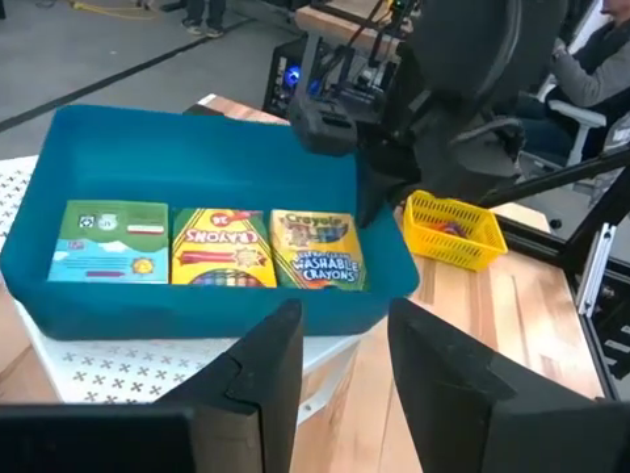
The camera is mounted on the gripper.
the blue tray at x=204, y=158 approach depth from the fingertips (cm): 25.2
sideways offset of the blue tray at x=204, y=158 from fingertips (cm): 9.9 left
